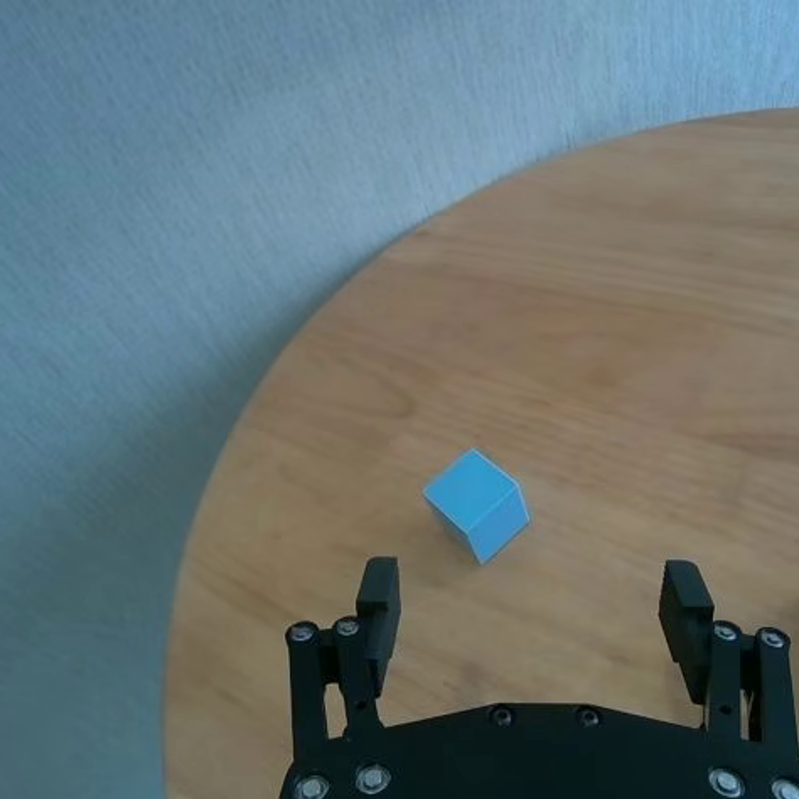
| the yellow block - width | can't see any yellow block |
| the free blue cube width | 42 millimeters |
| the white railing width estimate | not in this picture |
